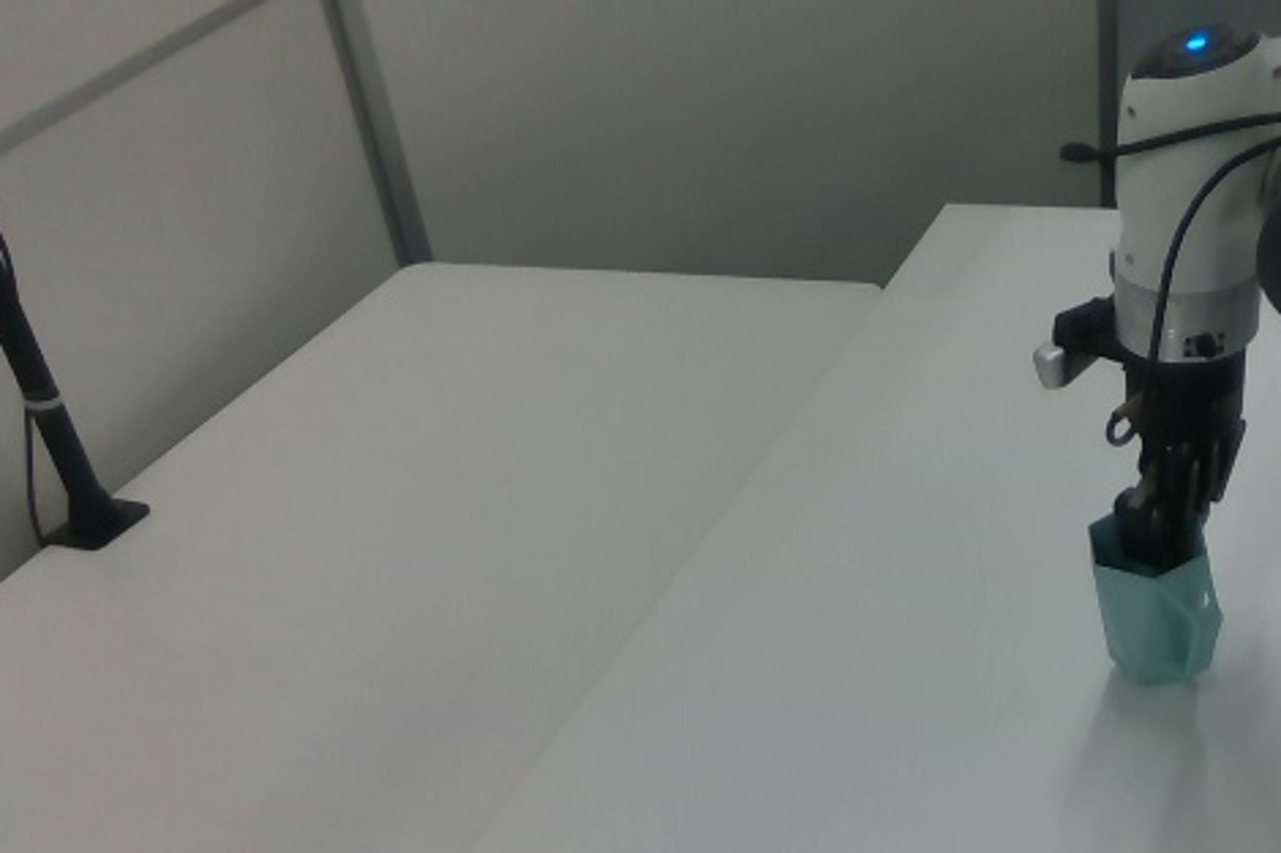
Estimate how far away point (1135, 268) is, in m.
0.98
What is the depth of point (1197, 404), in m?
1.03
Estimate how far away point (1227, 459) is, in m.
1.13
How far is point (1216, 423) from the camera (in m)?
1.04
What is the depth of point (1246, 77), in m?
0.90
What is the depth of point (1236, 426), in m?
1.12
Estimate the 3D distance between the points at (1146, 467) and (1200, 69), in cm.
25.7
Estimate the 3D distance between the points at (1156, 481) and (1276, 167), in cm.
23.0
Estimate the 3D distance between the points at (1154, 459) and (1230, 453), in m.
0.09
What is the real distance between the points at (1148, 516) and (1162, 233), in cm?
18.8
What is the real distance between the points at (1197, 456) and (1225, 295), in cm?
12.5
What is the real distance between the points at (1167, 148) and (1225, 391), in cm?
16.8
